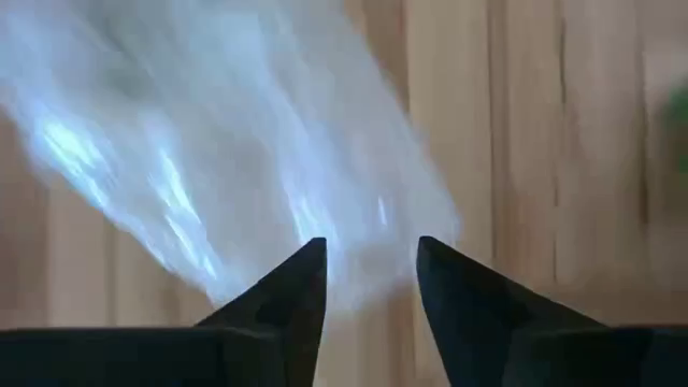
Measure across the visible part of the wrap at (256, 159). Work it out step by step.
Physical size ≈ 28.5 cm
Opposite edges: (33, 159), (429, 159)
Size in the image = 429 - 33 = 396 px
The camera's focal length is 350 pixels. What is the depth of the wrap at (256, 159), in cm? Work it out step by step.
Depth = focal length × physical size / size in the image = 350 × 28.5 / 396 = 25.2 cm
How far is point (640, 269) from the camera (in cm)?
30.0
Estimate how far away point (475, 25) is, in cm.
28.8
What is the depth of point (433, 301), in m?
0.091
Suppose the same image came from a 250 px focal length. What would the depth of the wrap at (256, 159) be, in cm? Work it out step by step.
Depth = focal length × physical size / size in the image = 250 × 28.5 / 396 = 18.0 cm
